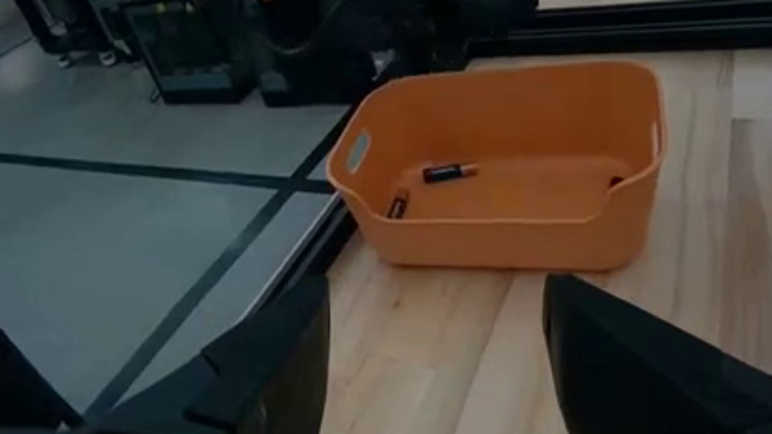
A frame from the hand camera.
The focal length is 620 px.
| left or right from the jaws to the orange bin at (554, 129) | right |
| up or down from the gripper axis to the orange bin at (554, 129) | down |
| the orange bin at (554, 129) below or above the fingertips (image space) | above |
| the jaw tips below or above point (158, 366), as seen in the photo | above |
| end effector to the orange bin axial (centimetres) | 32 |
